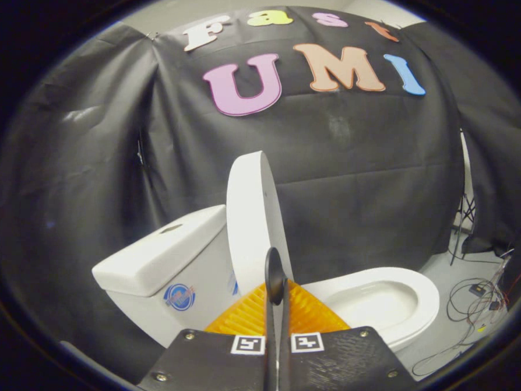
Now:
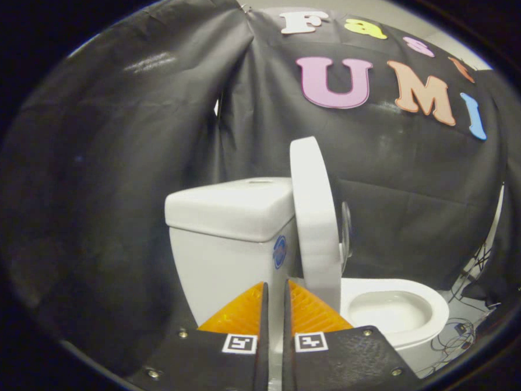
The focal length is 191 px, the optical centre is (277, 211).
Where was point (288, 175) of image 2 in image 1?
[223, 199]
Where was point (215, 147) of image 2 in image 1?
[147, 193]
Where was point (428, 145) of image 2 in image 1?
[362, 119]
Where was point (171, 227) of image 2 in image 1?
[110, 293]
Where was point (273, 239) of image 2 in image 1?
[159, 292]
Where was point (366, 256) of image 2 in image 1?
[332, 250]
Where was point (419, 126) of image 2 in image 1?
[346, 103]
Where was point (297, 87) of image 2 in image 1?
[210, 104]
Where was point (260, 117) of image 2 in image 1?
[181, 147]
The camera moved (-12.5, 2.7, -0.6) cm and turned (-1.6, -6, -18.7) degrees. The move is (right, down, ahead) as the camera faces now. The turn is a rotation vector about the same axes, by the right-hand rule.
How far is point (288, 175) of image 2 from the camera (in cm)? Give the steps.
In image 1: (223, 199)
Lens distortion: too large to triangulate
Depth by eye ≈ 73.6 cm
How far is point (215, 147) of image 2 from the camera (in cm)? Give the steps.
In image 1: (147, 193)
Lens distortion: too large to triangulate
Depth by eye ≈ 61.1 cm
